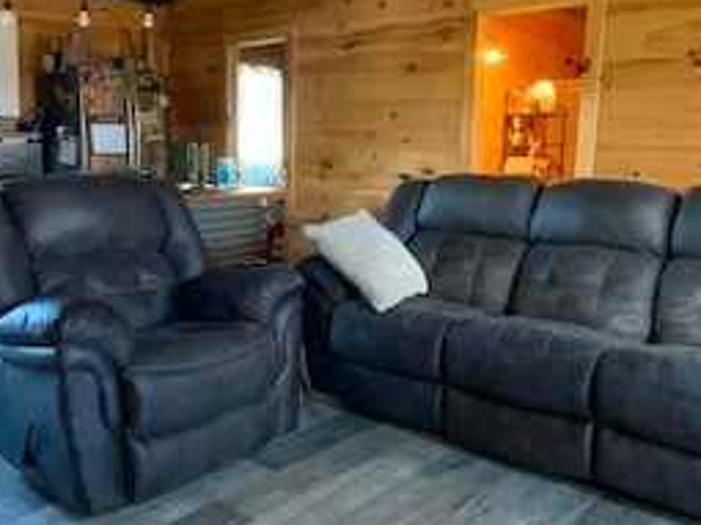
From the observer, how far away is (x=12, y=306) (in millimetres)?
2476

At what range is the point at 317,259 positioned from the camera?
327 centimetres

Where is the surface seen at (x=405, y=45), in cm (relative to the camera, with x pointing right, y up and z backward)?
(35, 140, -463)

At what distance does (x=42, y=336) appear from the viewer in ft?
7.11

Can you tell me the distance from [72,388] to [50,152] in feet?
12.4

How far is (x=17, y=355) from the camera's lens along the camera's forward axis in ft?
7.43

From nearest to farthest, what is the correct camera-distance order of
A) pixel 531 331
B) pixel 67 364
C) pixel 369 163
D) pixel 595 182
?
pixel 67 364, pixel 531 331, pixel 595 182, pixel 369 163

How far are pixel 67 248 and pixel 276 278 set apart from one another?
811 mm

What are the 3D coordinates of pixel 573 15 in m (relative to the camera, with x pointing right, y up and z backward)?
(2.28, 2.55, -7.48)

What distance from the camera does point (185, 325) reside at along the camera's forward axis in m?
2.71

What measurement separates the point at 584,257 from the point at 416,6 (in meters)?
2.27

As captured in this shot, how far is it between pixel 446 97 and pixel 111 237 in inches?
95.0

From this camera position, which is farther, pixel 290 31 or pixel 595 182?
pixel 290 31

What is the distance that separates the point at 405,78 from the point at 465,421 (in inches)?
103

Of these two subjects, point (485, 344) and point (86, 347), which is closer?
point (86, 347)

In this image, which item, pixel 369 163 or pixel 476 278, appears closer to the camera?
pixel 476 278

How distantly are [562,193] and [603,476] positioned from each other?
1.29m

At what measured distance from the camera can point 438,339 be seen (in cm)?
278

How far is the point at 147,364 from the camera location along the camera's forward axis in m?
2.24

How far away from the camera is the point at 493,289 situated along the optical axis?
3161mm

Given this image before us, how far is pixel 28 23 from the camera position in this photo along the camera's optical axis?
5361mm

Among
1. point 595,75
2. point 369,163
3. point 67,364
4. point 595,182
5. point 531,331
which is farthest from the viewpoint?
point 369,163

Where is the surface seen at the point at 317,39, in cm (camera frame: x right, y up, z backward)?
(-24, 157, -506)
